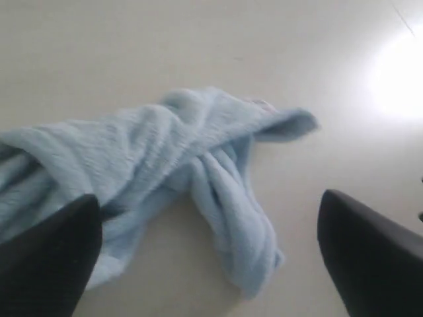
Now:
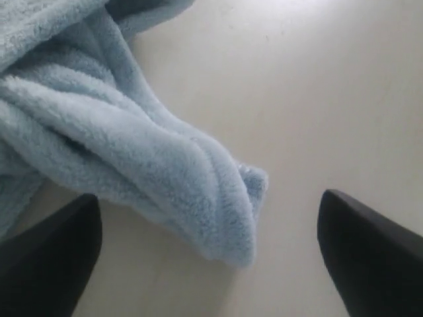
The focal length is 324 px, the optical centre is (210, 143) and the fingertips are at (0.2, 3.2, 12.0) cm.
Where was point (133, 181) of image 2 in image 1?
[229, 226]
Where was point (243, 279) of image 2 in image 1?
[244, 305]
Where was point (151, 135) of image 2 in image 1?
[247, 208]
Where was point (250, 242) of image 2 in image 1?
[262, 286]
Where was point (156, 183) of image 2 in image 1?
[239, 233]
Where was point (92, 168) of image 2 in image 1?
[215, 209]
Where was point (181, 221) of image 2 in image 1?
[236, 257]
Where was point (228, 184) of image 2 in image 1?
[267, 252]
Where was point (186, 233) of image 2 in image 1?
[233, 264]
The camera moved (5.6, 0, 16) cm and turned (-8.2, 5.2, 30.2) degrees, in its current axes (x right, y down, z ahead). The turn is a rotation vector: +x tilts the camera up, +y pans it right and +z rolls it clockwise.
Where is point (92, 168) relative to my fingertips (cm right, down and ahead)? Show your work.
Match in image 1: (215, 209)
Lens distortion: small
Corrected for the turn = (215, 209) rotated by (8.2, -5.2, -30.2) degrees = (207, 160)
Shift in x = 207 − 92 = 115 px
Pixels from centre = 207 − 210 = -3 px
Depth = (focal length × move right − pixels from centre × move ahead) ÷ shift = (324 × 5.6 − (-3) × 16) ÷ 115 = (1814.4 − (-48)) ÷ 115 = 1862.4 ÷ 115 = 16.2 cm
Right of the camera = (x − centre x) × depth ÷ focal length = (92 − 210) × 16.2 ÷ 324 = -5.9 cm
Down from the camera = (y − centre y) × depth ÷ focal length = (168 − 143) × 16.2 ÷ 324 = 1.2 cm
Offset = (right, down, depth) − fingertips = (-5.9, 1.2, 16.2) − (0.2, 3.2, 12.0) = (-6.1, -2.0, 4.2) cm
Between the fingers? no
